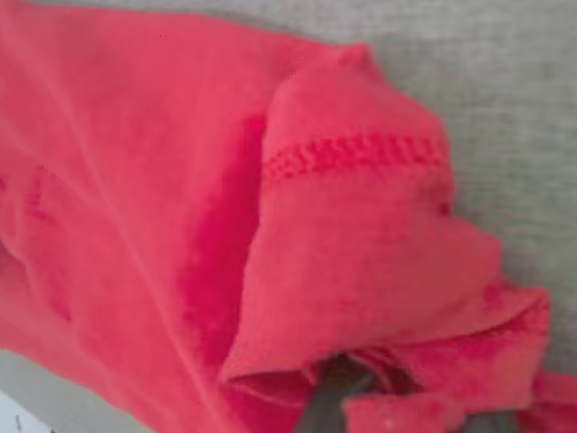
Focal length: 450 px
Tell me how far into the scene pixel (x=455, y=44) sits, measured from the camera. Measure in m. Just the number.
0.084
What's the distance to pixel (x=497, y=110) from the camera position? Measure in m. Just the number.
0.079
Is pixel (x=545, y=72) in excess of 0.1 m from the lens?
No.
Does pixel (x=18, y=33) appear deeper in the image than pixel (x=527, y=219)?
Yes.
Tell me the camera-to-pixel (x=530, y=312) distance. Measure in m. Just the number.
0.071
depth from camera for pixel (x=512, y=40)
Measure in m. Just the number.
0.076
